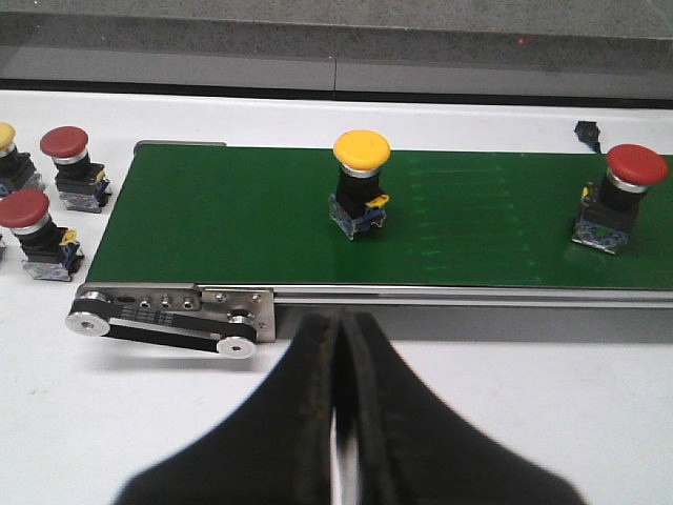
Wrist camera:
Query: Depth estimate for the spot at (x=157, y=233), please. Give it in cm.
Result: around 37.9cm
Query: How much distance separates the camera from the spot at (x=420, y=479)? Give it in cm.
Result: around 6.0cm
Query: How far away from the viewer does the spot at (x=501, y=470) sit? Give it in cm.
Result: around 6.2cm
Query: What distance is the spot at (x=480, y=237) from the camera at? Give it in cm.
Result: around 38.8cm
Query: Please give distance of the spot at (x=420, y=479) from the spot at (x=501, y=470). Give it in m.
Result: around 0.010m
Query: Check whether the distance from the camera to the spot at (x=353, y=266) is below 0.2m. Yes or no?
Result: no
